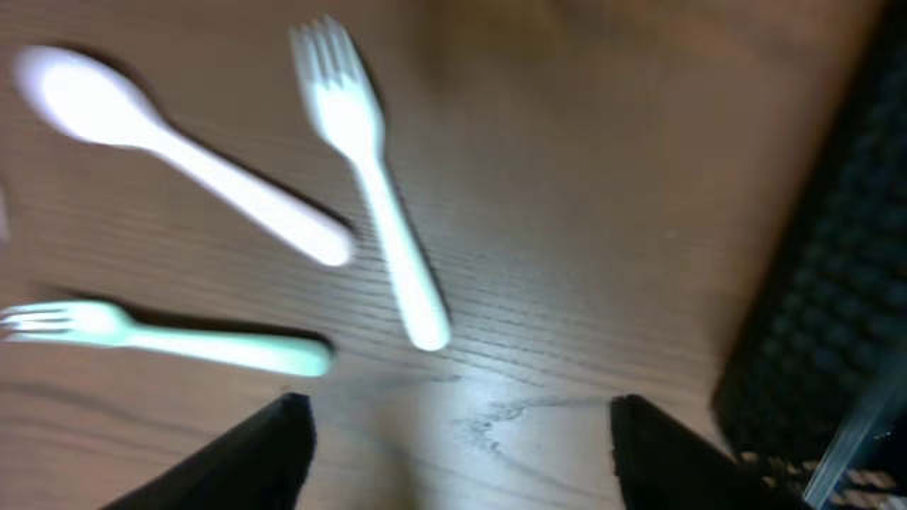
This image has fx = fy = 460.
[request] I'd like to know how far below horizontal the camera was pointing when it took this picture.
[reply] 70 deg
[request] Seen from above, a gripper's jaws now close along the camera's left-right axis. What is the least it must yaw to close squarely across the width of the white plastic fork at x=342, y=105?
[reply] 23 deg
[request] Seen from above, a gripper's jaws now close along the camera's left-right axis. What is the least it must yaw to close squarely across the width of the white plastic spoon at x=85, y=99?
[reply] 63 deg
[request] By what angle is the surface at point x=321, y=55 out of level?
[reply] 7 deg
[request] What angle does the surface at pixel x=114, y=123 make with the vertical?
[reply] 89 deg
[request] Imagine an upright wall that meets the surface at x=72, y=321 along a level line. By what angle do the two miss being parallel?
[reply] 85 deg
